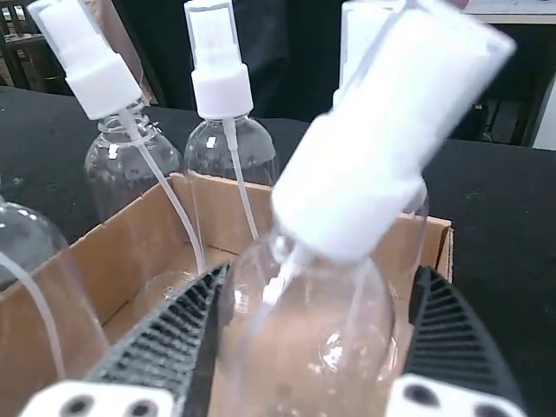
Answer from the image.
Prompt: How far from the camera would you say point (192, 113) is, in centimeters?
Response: 48.3 centimeters

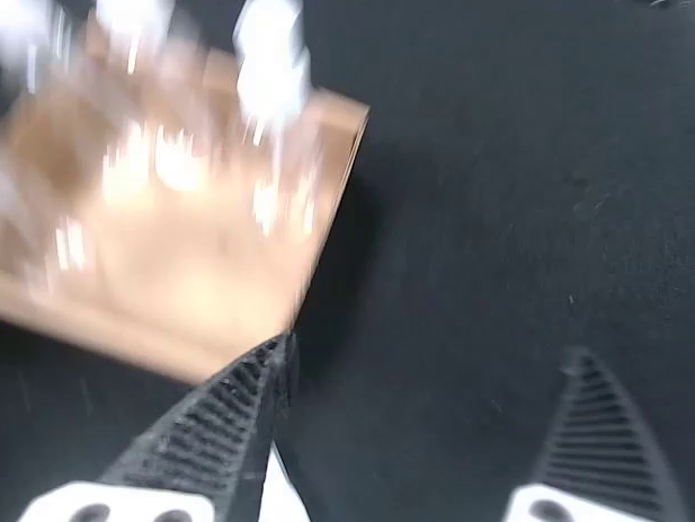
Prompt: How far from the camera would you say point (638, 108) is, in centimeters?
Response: 33.3 centimeters

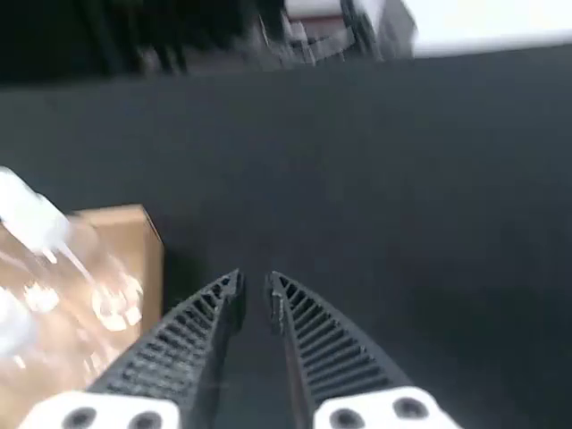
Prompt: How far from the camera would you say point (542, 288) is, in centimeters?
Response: 27.6 centimeters

